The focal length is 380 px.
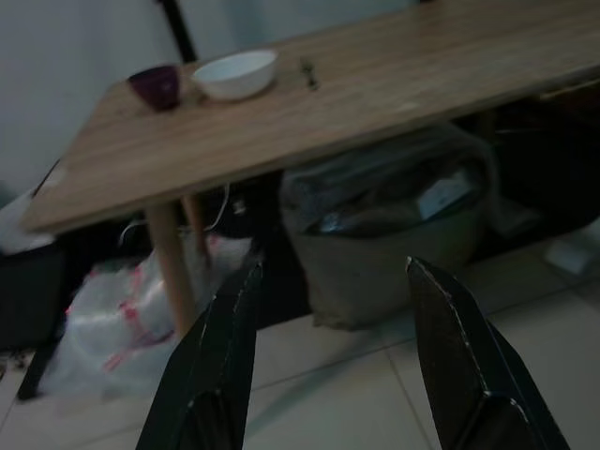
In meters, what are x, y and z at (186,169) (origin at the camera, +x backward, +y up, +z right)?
(-0.505, 0.074, -0.154)

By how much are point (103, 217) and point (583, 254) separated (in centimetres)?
117.5

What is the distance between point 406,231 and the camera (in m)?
0.833

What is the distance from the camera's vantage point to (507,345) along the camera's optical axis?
76 millimetres

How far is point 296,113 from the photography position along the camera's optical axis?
0.580m

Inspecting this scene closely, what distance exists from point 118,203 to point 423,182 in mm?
636

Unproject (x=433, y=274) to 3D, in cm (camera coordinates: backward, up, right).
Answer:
(-9.8, -1.3, 3.4)

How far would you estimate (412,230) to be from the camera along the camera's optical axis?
83.2 cm

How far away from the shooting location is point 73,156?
0.613 meters

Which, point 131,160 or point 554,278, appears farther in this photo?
point 554,278

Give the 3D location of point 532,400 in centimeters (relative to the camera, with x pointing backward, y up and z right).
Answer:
(-6.6, -3.1, 4.0)

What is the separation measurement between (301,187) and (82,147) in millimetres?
464

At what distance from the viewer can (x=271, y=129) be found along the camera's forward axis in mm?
551

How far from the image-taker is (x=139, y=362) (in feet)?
3.175

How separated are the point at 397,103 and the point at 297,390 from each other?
0.709m

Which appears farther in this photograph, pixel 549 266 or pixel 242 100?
pixel 549 266

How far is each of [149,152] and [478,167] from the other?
0.741 meters

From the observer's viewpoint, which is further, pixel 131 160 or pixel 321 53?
pixel 321 53

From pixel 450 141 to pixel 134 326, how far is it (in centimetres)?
92.3

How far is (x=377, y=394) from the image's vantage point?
34.61 inches

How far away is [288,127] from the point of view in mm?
547
